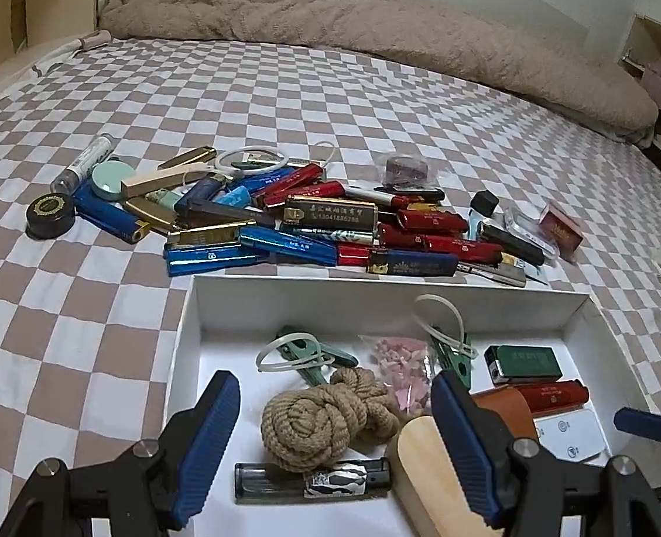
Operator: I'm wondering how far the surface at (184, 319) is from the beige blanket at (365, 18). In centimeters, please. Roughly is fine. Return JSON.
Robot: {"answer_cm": 97}
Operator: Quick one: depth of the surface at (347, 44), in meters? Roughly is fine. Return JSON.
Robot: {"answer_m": 0.83}
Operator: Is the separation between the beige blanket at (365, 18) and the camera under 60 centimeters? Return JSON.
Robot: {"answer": false}
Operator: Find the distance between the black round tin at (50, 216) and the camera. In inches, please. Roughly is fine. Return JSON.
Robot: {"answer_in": 9}
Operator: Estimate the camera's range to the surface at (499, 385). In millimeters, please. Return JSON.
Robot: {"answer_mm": 228}
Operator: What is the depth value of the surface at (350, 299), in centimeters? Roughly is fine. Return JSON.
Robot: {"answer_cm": 21}
